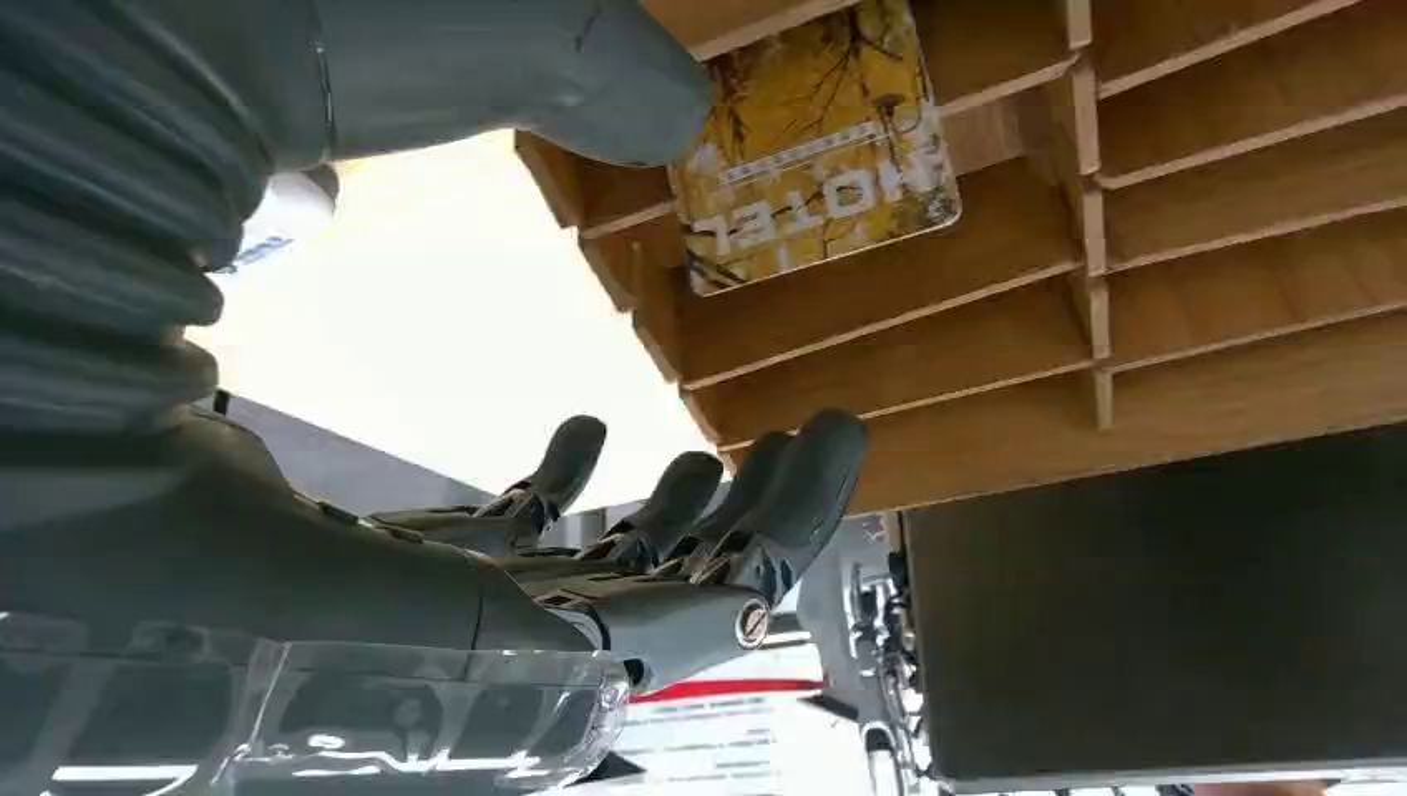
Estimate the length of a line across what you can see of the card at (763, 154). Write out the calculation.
True size ≈ 5.4 cm
Opposite edges: (671, 182), (929, 106)
Apparent size = √((929 − 671)² + (182 − 106)²) = 269 px
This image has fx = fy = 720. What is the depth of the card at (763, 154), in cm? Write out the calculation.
Depth = focal length × true size / apparent size = 720 × 5.4 / 269 = 14.5 cm
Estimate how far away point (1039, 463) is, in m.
0.201
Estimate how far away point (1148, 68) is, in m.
0.131
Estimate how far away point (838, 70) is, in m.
0.146
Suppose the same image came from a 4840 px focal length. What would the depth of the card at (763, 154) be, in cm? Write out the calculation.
Depth = focal length × true size / apparent size = 4840 × 5.4 / 269 = 97.2 cm
